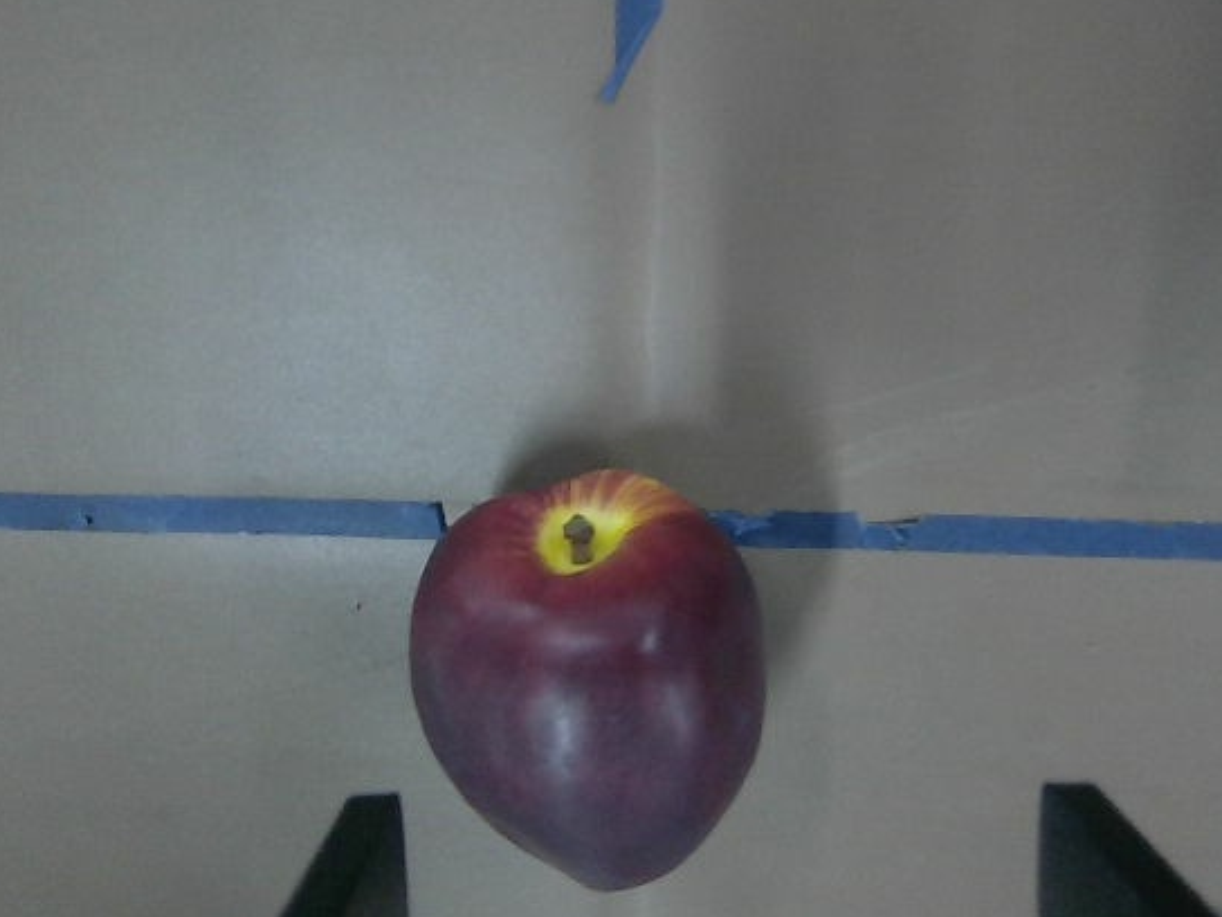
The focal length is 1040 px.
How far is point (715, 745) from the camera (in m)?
0.20
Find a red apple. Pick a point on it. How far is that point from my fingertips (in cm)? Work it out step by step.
Where the fingertips would meet: pixel (715, 815), depth: about 16.0 cm
Red apple: pixel (585, 639), depth: about 19.9 cm
Ahead = object depth - fingertip depth = 19.9 - 16.0 = 3.9 cm
Right of the fingertips: about -2.2 cm
Down from the fingertips: about -2.0 cm
Straight-line distance = sqrt(ahead^2 + right^2 + down^2) = sqrt(3.9^2 + (-2.2)^2 + (-2.0)^2) = 4.9 cm
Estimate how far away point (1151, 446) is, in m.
0.24
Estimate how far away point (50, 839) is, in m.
0.29
